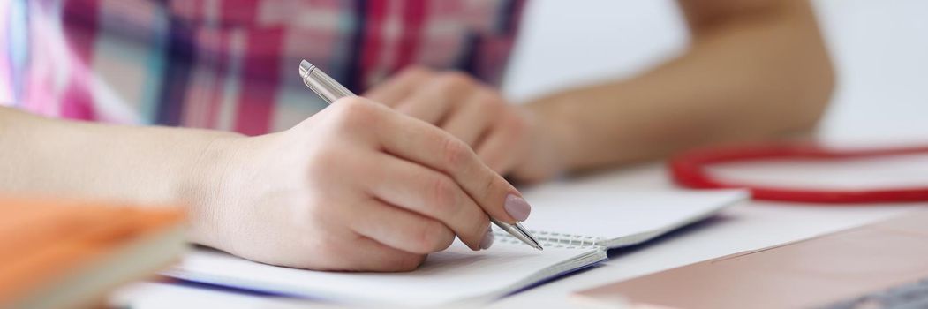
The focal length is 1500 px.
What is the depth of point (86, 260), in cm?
41.8
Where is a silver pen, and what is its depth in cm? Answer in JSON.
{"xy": [341, 92], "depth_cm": 62.1}
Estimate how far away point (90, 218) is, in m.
0.431
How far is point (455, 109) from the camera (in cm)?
81.5
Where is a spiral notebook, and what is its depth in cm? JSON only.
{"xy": [494, 267], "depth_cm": 59.0}
